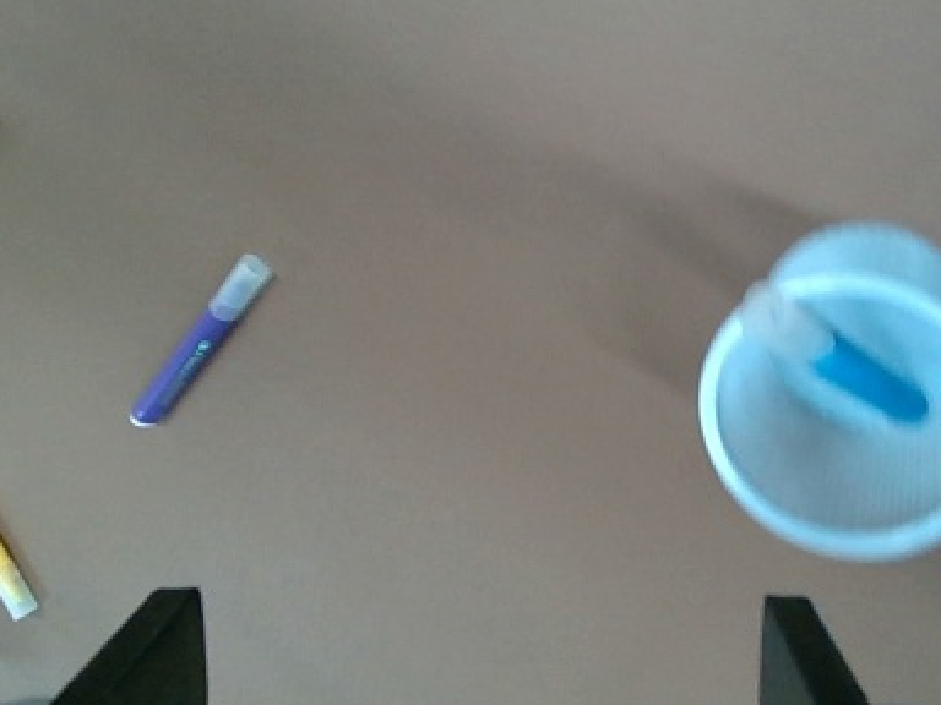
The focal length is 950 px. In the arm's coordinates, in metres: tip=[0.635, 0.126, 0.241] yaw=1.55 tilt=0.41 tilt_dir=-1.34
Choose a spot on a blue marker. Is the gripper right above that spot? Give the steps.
Blue marker: pixel (197, 348)
Going straight down, the gripper lands at: (699, 368)
Offset right in the picture ≈ -0.285 m
Offset up in the picture ≈ -0.049 m (measured parallel to the ground, though from here the point appears above the landing spot)
Picture right, in the arm's axes = (cos(yaw), sin(yaw)) = (cos(1.55), sin(1.55)) = (0.021, 1.000)
Picture up, in the arm's axes = (-sin(yaw), cos(yaw)) = (-1.000, 0.021)
Move = offset right × picture right + offset up × picture up = -0.285 × (0.021, 1.000) + (-0.049) × (-1.000, 0.021) = (0.043, -0.286) m
Goal = tip + move = (0.635, 0.126) + (0.043, -0.286) = (0.678, -0.160) m
Distance to move = √(0.043² + (-0.286)²) = 0.289 m
Lined up (within 0.02 m)? 0.289 ≥ 0.02, so no
